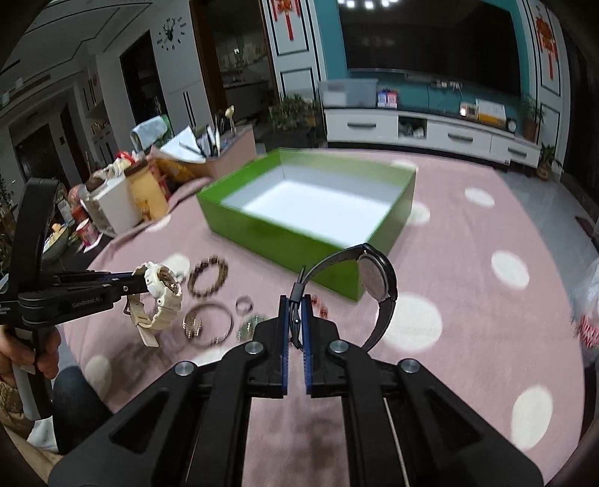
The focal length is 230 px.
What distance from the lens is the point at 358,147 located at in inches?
70.39

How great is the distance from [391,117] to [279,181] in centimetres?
153.4

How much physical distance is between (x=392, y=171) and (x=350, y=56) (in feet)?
6.208

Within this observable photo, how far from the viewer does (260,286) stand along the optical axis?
10.71 inches

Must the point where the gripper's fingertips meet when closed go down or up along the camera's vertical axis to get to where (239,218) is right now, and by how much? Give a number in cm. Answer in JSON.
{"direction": "up", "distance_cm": 6.7}

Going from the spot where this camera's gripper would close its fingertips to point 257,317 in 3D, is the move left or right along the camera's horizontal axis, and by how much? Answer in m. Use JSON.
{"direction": "left", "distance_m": 0.041}

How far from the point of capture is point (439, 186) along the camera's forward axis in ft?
1.289

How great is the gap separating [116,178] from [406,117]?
1.912m

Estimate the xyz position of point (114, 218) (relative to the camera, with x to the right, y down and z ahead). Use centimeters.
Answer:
(-41.9, -5.7, 40.7)

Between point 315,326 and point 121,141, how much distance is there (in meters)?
4.070

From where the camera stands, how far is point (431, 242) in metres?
0.281

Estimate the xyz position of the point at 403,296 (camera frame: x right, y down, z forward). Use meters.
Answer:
(0.116, 0.058, 0.228)

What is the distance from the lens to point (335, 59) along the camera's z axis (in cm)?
154.8

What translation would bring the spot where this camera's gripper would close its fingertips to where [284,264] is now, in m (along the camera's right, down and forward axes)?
(-0.015, -0.011, 0.148)

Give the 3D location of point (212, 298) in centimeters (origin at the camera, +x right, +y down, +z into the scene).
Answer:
(-10.4, 6.8, 26.6)

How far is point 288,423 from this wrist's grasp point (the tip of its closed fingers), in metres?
0.113

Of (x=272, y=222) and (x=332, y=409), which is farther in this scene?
(x=272, y=222)

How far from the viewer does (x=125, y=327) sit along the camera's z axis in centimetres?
23.7

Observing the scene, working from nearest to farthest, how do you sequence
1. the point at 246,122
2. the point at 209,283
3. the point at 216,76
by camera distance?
the point at 209,283 < the point at 216,76 < the point at 246,122

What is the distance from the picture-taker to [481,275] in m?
0.221

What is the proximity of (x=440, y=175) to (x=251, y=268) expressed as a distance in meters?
0.447

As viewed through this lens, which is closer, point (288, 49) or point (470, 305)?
point (470, 305)

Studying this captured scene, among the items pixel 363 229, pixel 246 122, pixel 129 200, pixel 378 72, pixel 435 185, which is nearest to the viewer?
pixel 363 229

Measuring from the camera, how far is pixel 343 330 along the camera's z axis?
21.1cm

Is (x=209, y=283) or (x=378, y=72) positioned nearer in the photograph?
(x=209, y=283)

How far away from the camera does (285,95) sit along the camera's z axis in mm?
1923

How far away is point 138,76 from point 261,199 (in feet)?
13.931
